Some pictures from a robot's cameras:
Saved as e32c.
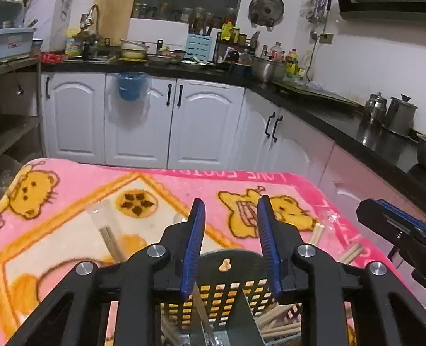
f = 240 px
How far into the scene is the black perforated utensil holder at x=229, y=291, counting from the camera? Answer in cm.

roughly 22.3 cm

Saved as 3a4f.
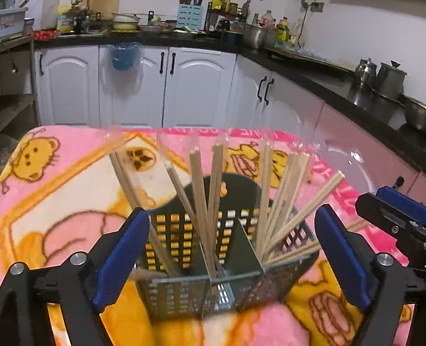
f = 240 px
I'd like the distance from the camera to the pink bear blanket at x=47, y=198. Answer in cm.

roughly 35.4 cm

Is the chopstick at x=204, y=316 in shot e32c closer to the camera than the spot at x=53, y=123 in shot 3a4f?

yep

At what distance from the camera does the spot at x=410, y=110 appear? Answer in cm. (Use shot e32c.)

roughly 72.2 cm

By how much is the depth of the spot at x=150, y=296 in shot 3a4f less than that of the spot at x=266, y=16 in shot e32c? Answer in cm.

138.5 cm

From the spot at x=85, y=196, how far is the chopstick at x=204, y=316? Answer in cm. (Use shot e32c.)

roughly 37.9 cm

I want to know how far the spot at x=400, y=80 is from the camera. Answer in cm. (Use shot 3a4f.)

roughly 74.0 cm

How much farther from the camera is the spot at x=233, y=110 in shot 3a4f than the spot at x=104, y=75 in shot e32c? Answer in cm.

26.4 cm

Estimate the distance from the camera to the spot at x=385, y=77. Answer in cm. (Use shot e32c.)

roughly 93.1 cm

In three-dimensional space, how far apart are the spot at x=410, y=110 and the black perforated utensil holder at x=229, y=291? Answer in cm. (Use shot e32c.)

roughly 102.4 cm

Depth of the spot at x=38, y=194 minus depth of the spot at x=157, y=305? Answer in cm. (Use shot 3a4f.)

roughly 14.9 cm

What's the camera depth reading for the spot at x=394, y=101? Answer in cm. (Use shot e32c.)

roughly 75.6 cm

